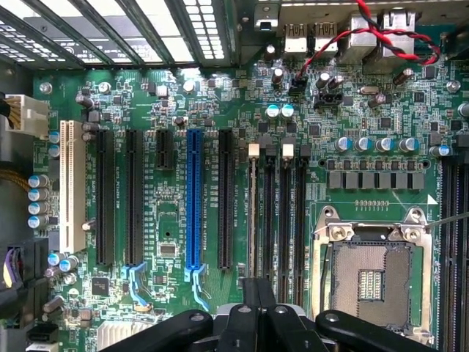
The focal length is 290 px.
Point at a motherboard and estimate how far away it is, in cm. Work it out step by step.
Location: (199, 181)
Edges: (34, 207), (446, 202)
Apparent size = sqrt((446 - 34)^2 + (207 - 202)^2) = 412 px
Real size ≈ 27.1 cm
Distance = focal length * real size / apparent size = 290 * 27.1 / 412 = 19.1 cm
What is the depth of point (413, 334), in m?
0.185
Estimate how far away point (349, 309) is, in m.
0.188
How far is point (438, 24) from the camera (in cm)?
16.9
